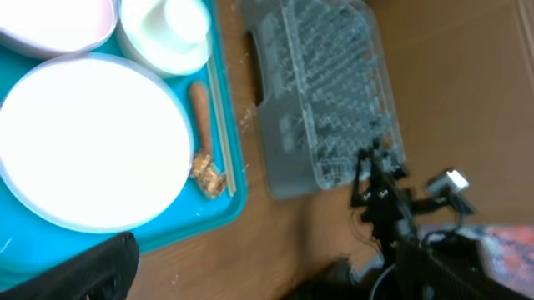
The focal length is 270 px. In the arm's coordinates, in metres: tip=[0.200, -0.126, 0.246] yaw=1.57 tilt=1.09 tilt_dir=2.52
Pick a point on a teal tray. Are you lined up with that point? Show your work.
Teal tray: at (39, 244)
Where the gripper would land if lowered straight down: (66, 246)
Error right in the picture ≈ -0.020 m
Error up in the picture ≈ 0.001 m
Picture right, in the arm's axes = (cos(yaw), sin(yaw)) = (cos(1.57), sin(1.57)) = (0.001, 1.000)
Picture up, in the arm's axes = (-sin(yaw), cos(yaw)) = (-1.000, 0.001)
Move = error right × picture right + error up × picture up = -0.020 × (0.001, 1.000) + 0.001 × (-1.000, 0.001) = (-0.001, -0.020) m
New position = tip + move = (0.200, -0.126) + (-0.001, -0.020) = (0.199, -0.146) m
Distance to move = √((-0.001)² + (-0.020)²) = 0.02002 m
Lined up (within 0.02 m)? 0.02002 ≥ 0.02, so no
